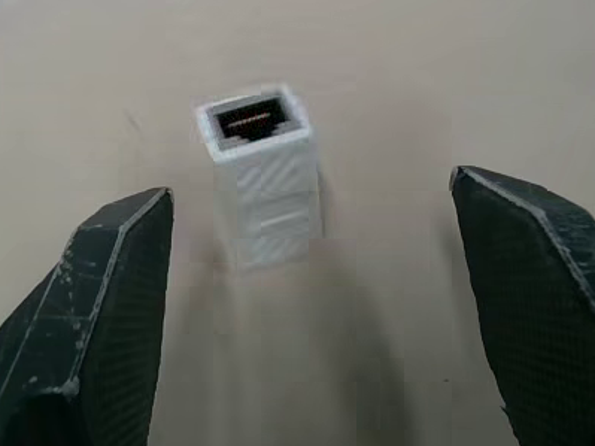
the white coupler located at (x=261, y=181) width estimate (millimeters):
19
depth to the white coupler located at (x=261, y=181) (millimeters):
108
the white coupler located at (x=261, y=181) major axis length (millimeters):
35
